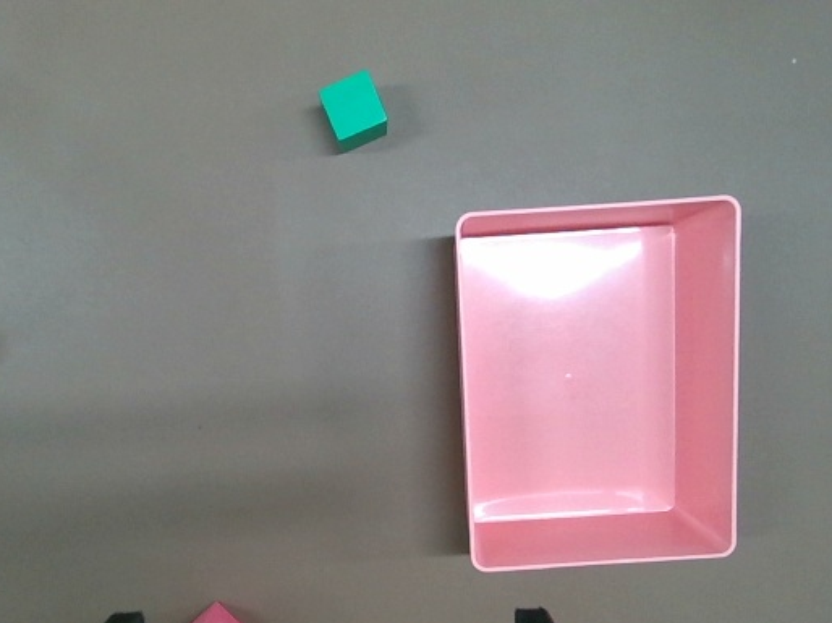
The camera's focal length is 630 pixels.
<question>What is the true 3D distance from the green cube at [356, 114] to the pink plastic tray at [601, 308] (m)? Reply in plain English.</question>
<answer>I'd say 0.306 meters.</answer>
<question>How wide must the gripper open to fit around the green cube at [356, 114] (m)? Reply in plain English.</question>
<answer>Maybe 0.050 meters.</answer>
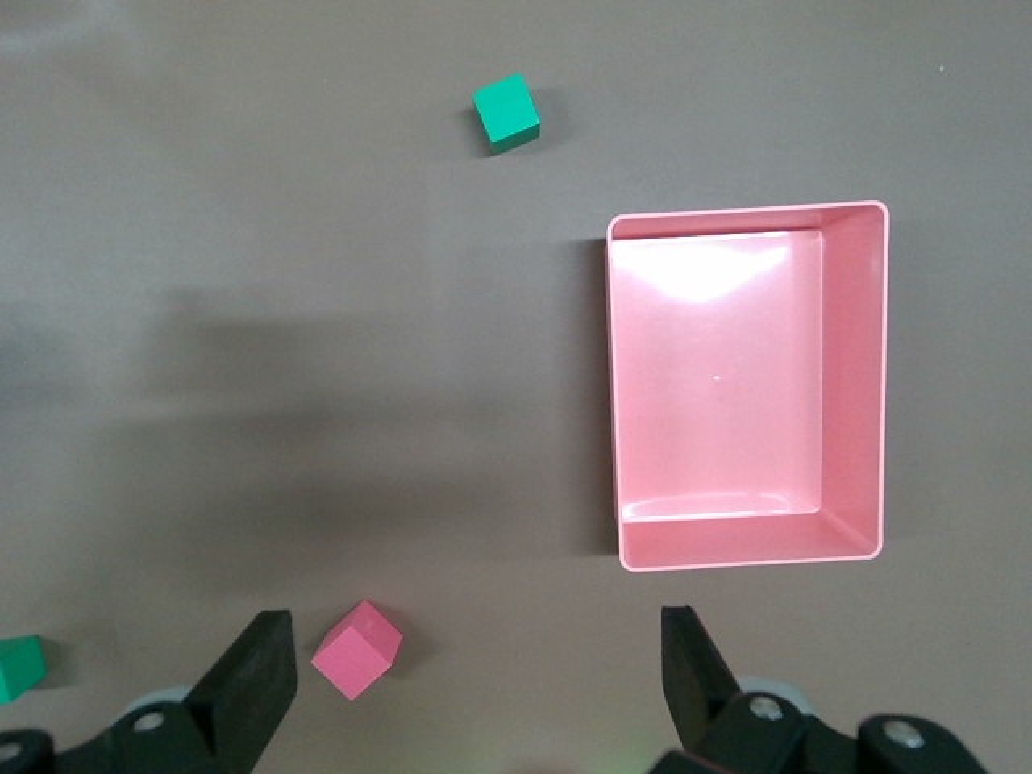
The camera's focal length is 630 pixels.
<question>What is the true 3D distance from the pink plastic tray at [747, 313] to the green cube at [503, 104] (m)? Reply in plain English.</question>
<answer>I'd say 0.317 meters.</answer>
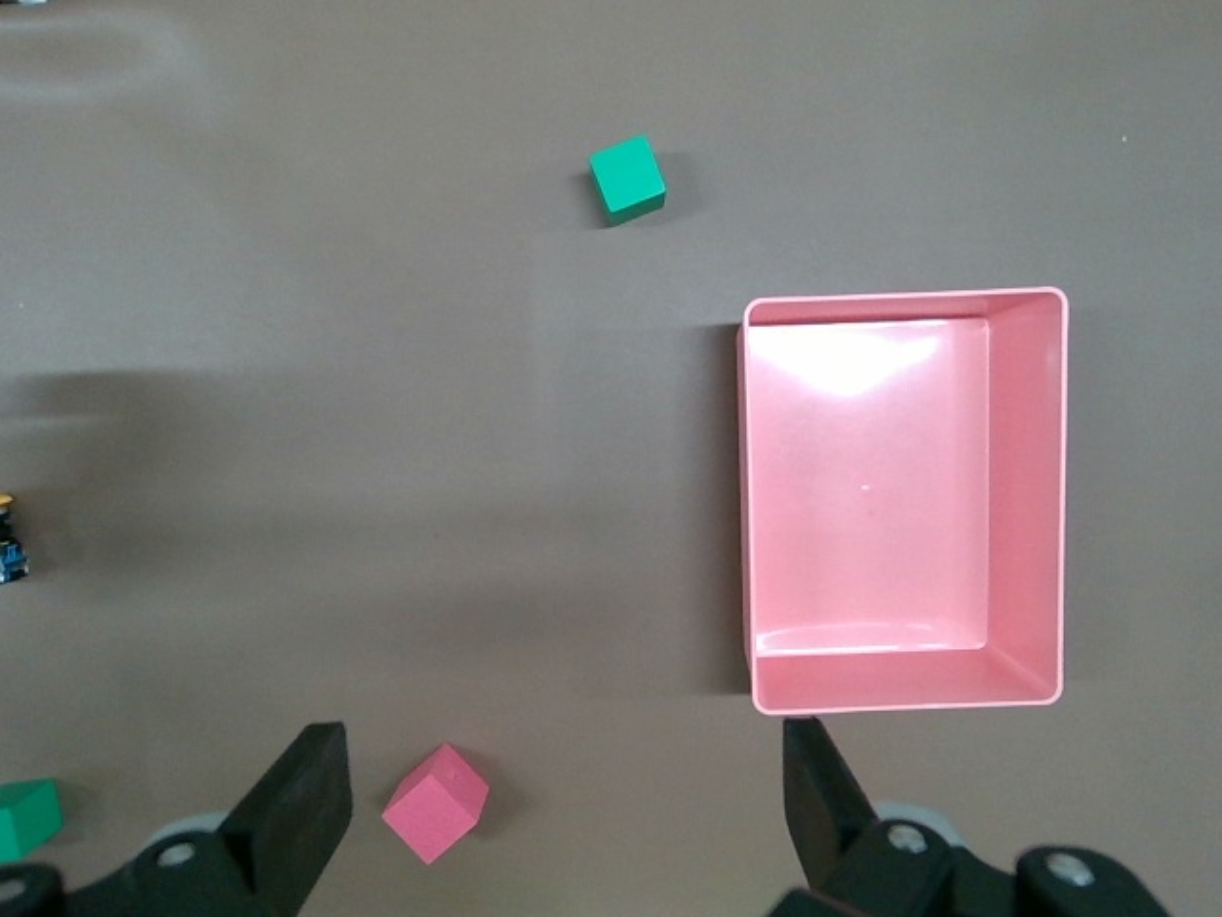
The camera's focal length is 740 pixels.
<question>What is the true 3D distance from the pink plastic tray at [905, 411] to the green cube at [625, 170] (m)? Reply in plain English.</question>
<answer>I'd say 0.318 meters.</answer>
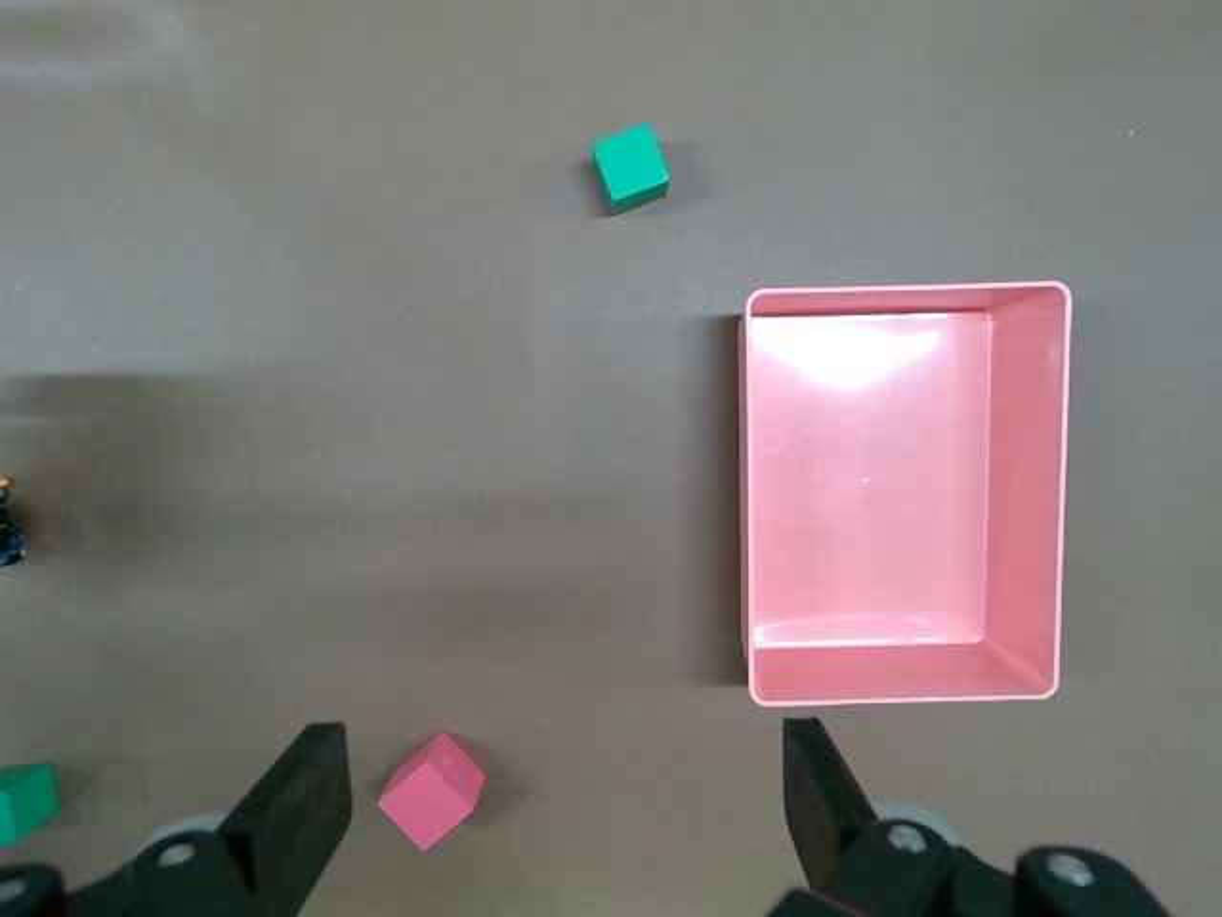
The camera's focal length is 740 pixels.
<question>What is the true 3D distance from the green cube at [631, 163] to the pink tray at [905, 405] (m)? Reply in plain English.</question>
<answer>I'd say 0.314 meters.</answer>
